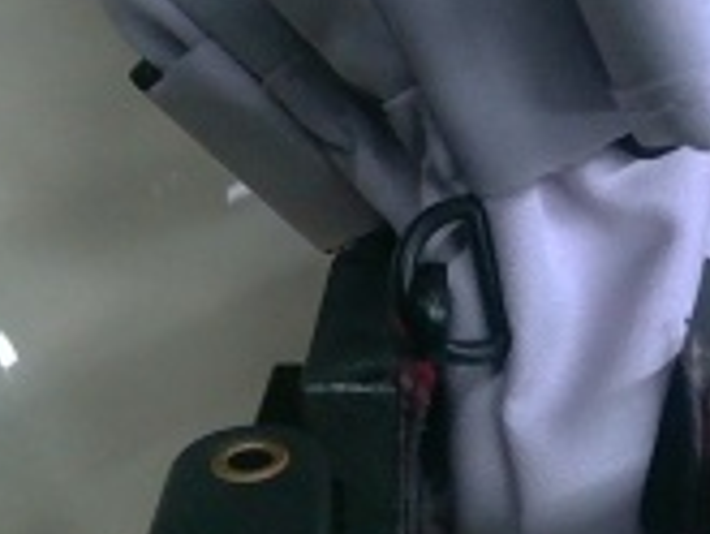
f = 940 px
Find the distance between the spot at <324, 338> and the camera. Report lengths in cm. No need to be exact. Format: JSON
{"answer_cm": 8}
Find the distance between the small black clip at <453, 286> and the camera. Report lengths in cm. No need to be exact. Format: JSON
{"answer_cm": 9}
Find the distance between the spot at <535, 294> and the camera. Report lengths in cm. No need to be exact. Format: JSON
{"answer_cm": 8}
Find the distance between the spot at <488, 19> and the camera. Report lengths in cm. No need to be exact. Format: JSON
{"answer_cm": 8}
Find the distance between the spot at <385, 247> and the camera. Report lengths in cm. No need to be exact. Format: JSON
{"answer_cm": 10}
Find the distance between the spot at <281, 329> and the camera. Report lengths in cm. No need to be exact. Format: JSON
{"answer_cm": 21}
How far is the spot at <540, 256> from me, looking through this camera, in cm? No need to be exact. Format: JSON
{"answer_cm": 8}
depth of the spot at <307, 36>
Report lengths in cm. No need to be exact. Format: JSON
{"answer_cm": 9}
